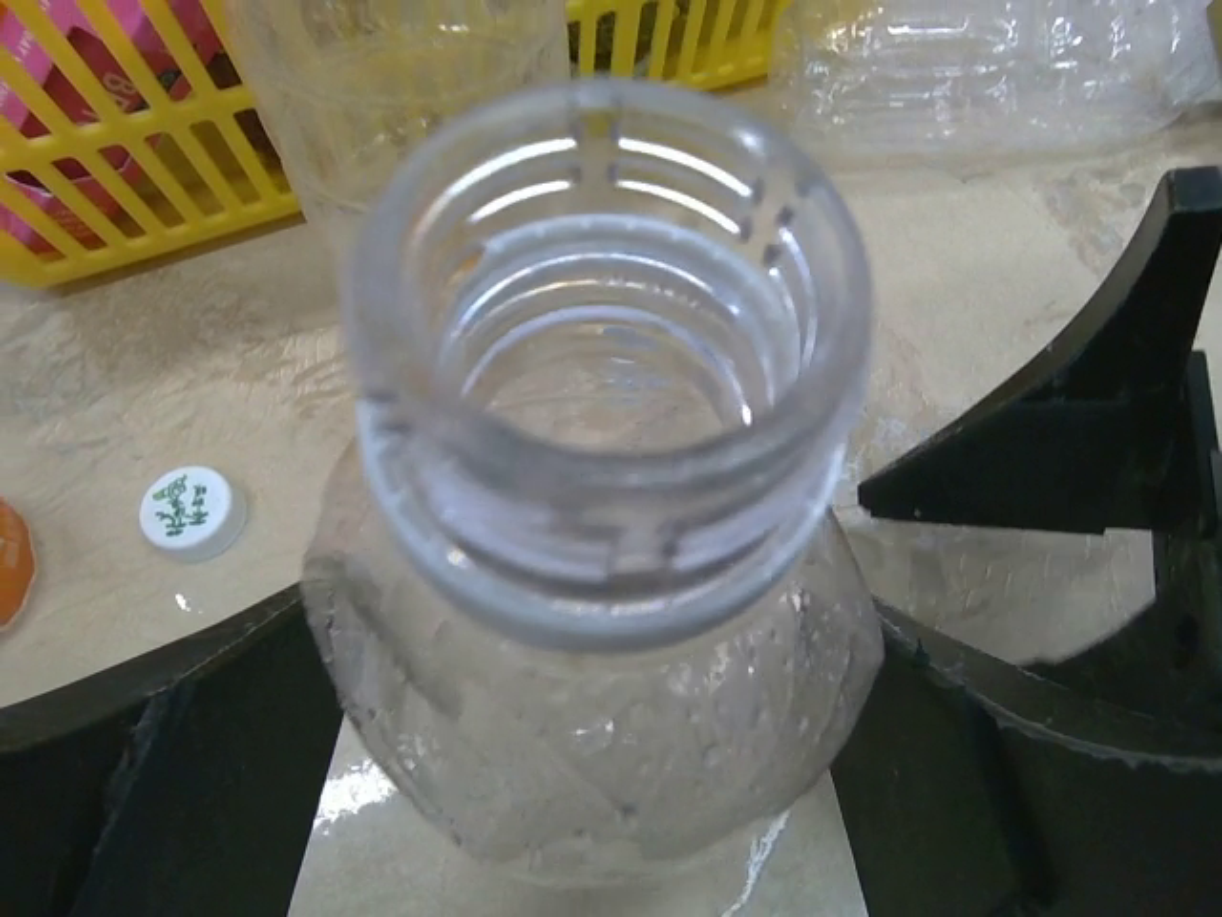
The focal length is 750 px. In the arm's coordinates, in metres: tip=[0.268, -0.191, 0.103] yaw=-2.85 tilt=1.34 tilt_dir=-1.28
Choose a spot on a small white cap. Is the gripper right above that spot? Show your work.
Small white cap: pixel (193, 514)
Where the gripper would land: (593, 685)
Gap right in the image ~ -0.129 m
Gap up in the image ~ 0.049 m
Image right, in the arm's axes = (cos(yaw), sin(yaw)) = (cos(-2.85), sin(-2.85)) = (-0.958, -0.287)
Image up, in the arm's axes = (-sin(yaw), cos(yaw)) = (0.287, -0.958)
Move = gap right * image right + gap up * image up = -0.129 * (-0.958, -0.287) + 0.049 * (0.287, -0.958) = (0.138, -0.010) m
Target = tip + move = (0.268, -0.191) + (0.138, -0.010) = (0.406, -0.201) m
Length of the move = sqrt(0.138**2 + (-0.010)**2) = 0.138 m
Lined up (within 0.02 m)? 0.138 >= 0.02, so no
